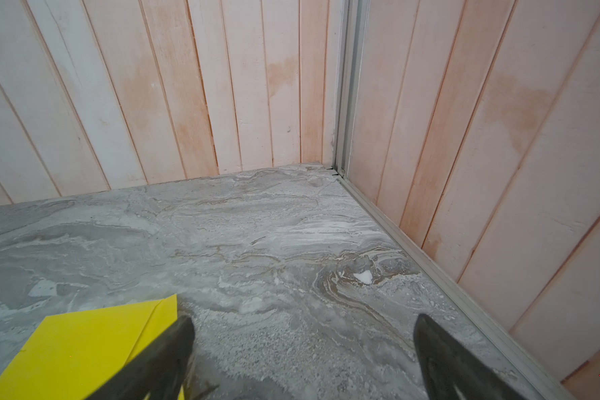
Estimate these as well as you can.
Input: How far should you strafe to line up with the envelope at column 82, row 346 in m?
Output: 0.194 meters to the left.
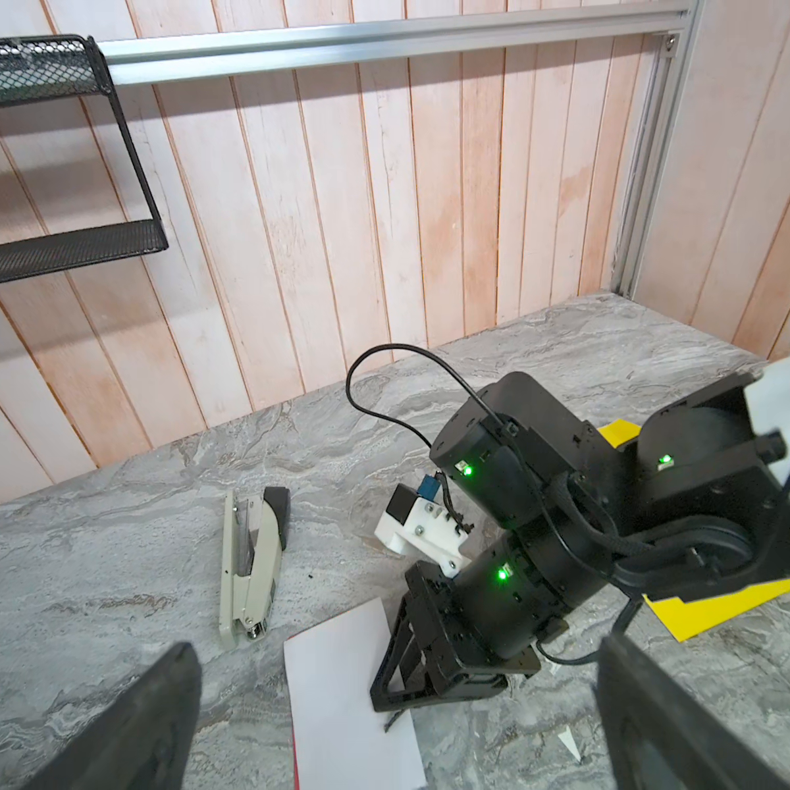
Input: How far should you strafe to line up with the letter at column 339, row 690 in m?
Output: 0.041 meters to the left.
